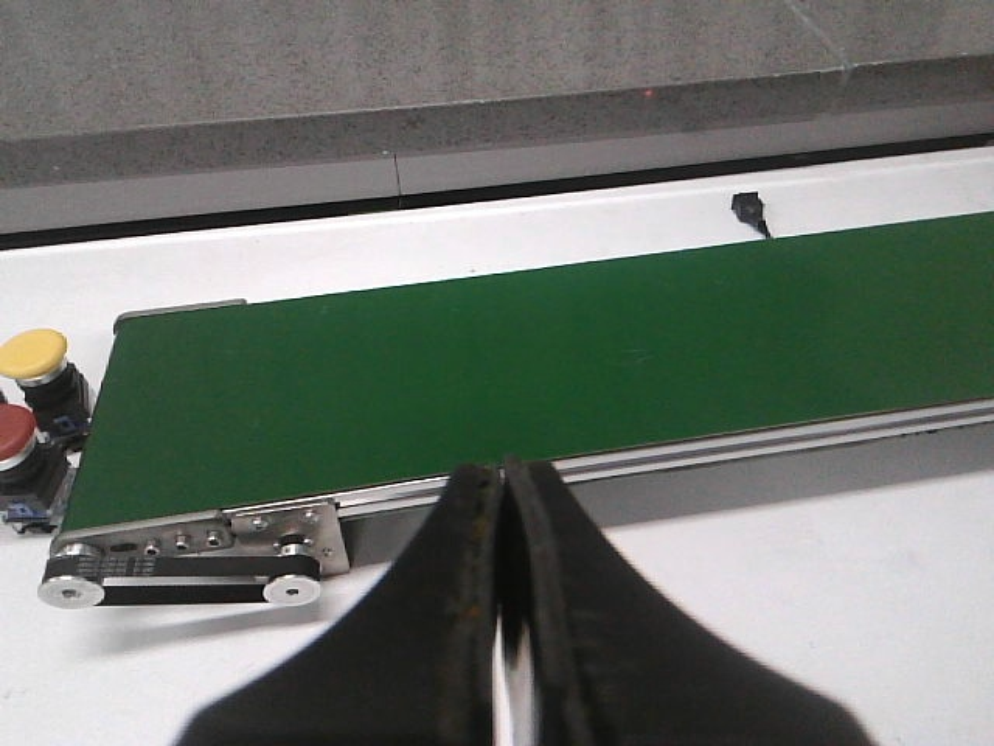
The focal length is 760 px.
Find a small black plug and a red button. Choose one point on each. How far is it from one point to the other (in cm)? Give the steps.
Small black plug: pixel (750, 205), depth ≈ 62.5 cm
Red button: pixel (17, 442), depth ≈ 39.7 cm
Offset in the image plane ≈ 48.3 cm
Depth offset = 62.5 - 39.7 = 22.8 cm
Distance = √(offset in the image plane² + depth offset²) = √(48.3² + 22.8²) = 53.4 cm
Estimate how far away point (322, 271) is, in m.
0.600
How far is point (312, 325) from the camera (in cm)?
45.7
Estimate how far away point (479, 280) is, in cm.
48.2
